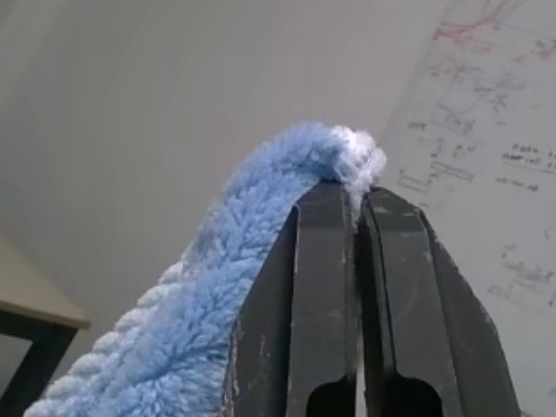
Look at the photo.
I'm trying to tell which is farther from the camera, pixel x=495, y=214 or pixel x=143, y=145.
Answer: Pixel x=143, y=145
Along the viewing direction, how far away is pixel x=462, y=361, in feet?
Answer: 0.3 feet
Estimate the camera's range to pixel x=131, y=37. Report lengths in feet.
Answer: 7.5 feet
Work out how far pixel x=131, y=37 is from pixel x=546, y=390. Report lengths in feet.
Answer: 5.4 feet
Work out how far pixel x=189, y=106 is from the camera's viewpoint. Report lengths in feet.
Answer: 6.8 feet
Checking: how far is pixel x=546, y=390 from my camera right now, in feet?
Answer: 4.3 feet
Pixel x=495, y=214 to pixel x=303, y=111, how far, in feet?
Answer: 1.9 feet
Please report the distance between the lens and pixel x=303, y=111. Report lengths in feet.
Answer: 6.0 feet
